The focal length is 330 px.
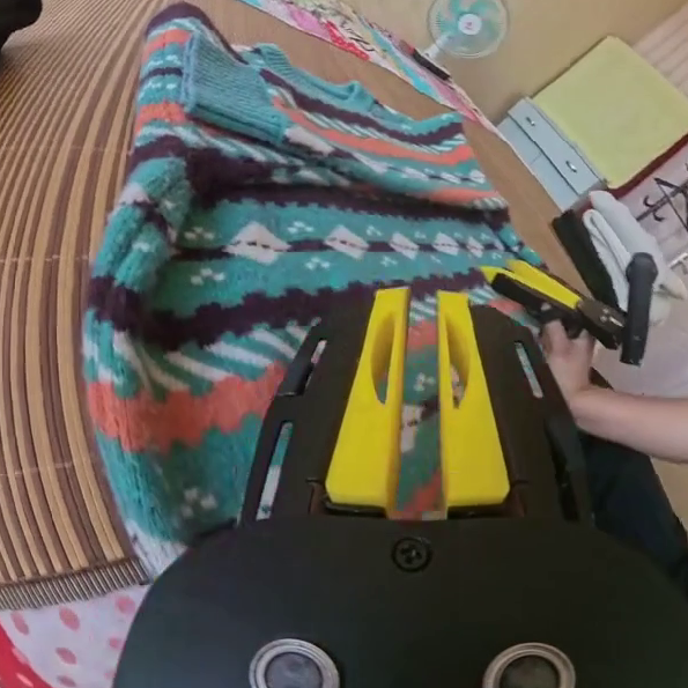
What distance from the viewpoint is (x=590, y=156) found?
184.4cm

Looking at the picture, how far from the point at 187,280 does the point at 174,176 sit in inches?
3.16

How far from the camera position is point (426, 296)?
35.0cm

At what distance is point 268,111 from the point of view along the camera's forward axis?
0.271 m

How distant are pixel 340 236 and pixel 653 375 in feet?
10.936

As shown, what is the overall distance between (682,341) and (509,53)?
9.548ft

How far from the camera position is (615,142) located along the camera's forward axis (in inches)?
65.12

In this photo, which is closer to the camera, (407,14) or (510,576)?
(510,576)

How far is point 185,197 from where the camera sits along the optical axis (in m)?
0.227

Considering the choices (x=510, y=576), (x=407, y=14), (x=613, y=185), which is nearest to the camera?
(x=510, y=576)

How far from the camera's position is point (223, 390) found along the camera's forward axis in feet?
0.674

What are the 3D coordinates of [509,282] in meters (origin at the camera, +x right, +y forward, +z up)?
(0.246, 0.439, 0.089)

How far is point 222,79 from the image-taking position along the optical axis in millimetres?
260

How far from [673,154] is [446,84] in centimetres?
215.0

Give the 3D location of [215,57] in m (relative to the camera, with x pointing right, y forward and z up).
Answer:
(-0.157, 0.251, 0.285)

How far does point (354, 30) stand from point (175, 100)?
4.412ft

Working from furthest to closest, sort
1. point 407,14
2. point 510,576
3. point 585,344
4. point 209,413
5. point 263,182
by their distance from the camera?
point 407,14 > point 585,344 > point 263,182 > point 209,413 > point 510,576

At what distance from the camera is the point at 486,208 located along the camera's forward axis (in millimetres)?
512

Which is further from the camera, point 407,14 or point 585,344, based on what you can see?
point 407,14

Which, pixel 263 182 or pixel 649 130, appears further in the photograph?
pixel 649 130

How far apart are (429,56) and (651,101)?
6.435 ft

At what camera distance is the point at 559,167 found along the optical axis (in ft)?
6.495

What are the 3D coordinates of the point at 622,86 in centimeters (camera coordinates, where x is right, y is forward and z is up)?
(217.6, 142.9, 212.2)
